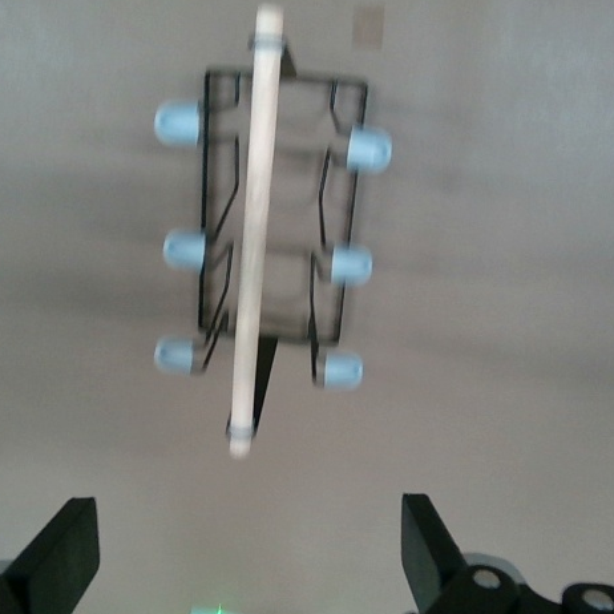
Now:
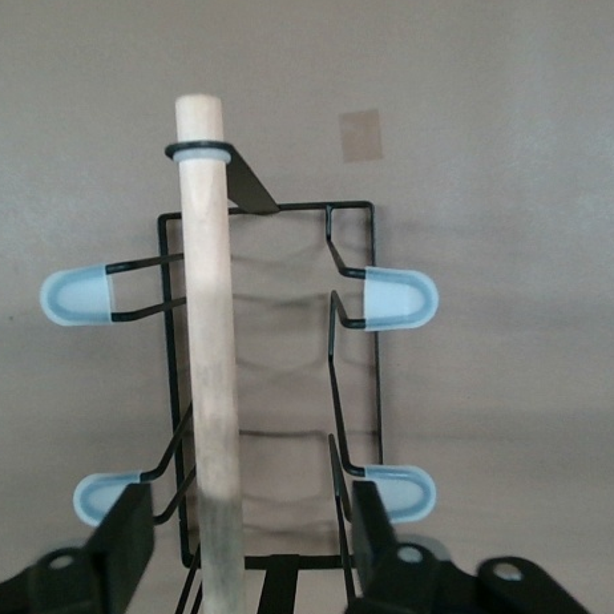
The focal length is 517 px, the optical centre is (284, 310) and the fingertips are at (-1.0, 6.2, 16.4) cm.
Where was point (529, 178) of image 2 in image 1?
[487, 81]
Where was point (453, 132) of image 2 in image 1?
[438, 34]
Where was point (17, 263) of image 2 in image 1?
[90, 93]
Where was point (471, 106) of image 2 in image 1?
[454, 15]
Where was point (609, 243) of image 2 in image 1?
[533, 139]
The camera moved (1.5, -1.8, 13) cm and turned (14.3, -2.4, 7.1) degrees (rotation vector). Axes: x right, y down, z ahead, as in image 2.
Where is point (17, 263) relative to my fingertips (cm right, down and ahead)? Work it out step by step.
In image 1: (90, 93)
Lens distortion: small
Corrected for the turn = (90, 93) rotated by (-14.3, 2.4, -7.1) degrees = (110, 257)
Shift in x = 110 − 17 = 93 px
Pixels from centre = 110 − 284 = -174 px
Depth = (focal length × move right − pixels from centre × move ahead) / shift = (517 × 1.5 − (-174) × 13) / 93 = (775.5 − (-2262)) / 93 = 3037.5 / 93 = 32.7 cm
Right of the camera = (x − centre x) × depth / focal length = (17 − 284) × 32.7 / 517 = -16.9 cm
Down from the camera = (y − centre y) × depth / focal length = (263 − 310) × 32.7 / 517 = -3.0 cm
Offset = (right, down, depth) − fingertips = (-16.9, -3.0, 32.7) − (-1.0, 6.2, 16.4) = (-15.9, -9.2, 16.3) cm
Between the fingers? no
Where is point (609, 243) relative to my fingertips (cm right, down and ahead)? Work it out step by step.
In image 1: (533, 139)
Lens distortion: small
Corrected for the turn = (533, 139) rotated by (-14.3, 2.4, -7.1) degrees = (531, 242)
Shift in x = 531 − 609 = -78 px
Pixels from centre = 531 − 284 = 247 px
Depth = (focal length × move right − pixels from centre × move ahead) / shift = (517 × 1.5 − 247 × 13) / (-78) = (775.5 − 3211) / (-78) = -2435.5 / (-78) = 31.2 cm
Right of the camera ≈ 19.8 cm
Down from the camera ≈ -4.0 cm
Offset = (right, down, depth) − fingertips = (19.8, -4.0, 31.2) − (-1.0, 6.2, 16.4) = (20.8, -10.2, 14.8) cm
Between the fingers? no
